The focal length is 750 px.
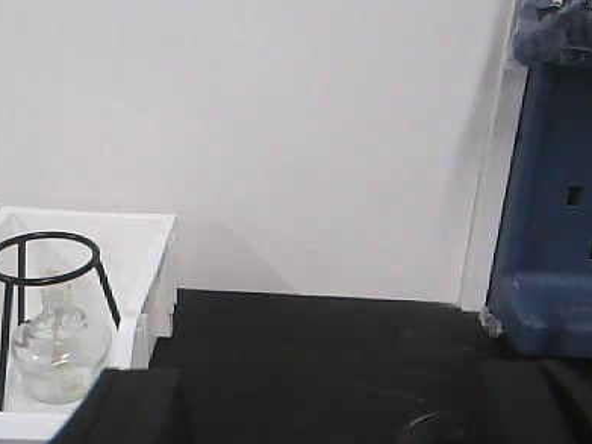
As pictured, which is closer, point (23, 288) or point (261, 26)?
point (23, 288)

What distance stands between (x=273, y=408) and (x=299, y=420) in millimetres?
25

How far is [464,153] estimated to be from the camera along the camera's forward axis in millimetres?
715

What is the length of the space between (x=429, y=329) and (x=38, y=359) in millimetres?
360

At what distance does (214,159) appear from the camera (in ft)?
2.388

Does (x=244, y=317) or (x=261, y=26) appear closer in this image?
(x=261, y=26)

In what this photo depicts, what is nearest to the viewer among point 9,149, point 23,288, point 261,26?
point 23,288

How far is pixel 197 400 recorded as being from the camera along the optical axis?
626 mm

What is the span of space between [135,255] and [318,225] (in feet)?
0.597

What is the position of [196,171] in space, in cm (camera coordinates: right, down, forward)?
(-9.6, -4.8, 73.4)

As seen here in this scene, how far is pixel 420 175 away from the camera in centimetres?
72.7

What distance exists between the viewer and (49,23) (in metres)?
0.679

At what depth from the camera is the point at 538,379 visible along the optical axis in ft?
0.348

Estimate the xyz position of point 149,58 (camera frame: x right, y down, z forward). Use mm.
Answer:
(-131, -147, 688)

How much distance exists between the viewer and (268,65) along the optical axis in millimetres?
687

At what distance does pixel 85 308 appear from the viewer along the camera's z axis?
1.981 feet

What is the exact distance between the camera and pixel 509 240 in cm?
72.5

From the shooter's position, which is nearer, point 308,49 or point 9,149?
point 308,49

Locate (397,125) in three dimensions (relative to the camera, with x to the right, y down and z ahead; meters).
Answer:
(0.096, -0.091, 0.706)

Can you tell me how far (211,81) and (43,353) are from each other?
27.8 centimetres

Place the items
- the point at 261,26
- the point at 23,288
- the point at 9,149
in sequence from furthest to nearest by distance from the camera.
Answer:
the point at 9,149
the point at 261,26
the point at 23,288

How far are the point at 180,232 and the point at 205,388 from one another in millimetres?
181

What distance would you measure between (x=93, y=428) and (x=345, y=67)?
24.15 inches
